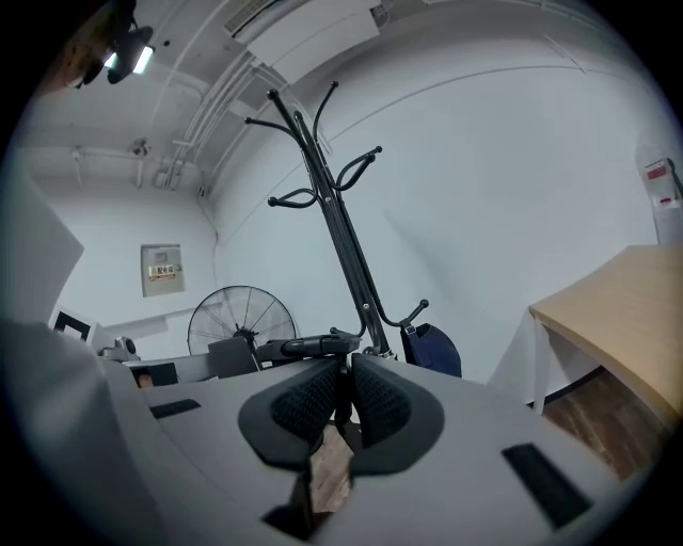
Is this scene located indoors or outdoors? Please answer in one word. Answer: Indoors
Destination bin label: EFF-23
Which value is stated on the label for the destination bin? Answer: EFF-23
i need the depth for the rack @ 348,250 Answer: 353 mm
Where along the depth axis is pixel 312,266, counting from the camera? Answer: 1144 mm
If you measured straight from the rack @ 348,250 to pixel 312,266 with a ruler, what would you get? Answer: 824 mm
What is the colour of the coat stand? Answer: The coat stand is black.
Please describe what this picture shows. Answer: The picture is a wide-angle view from behind a dark gripper, showing a black coat stand, a round fan, a pale surface and a wood-topped table in a room with white walls.
